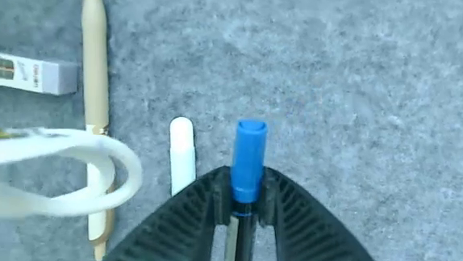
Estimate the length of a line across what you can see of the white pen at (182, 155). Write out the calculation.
Physical span ≈ 1.2 cm
Edge pixels: (170, 156), (195, 155)
Span in pixels = √((195 − 170)² + (156 − 155)²) = 25 px
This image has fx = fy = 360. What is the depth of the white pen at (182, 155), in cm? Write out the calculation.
Depth = focal length × physical span / span in pixels = 360 × 1.2 / 25 = 17.3 cm
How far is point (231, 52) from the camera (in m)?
0.178
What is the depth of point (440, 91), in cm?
16.8
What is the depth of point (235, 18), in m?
0.175
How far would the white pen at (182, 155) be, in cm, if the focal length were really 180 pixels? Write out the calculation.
Depth = focal length × physical span / span in pixels = 180 × 1.2 / 25 = 8.6 cm
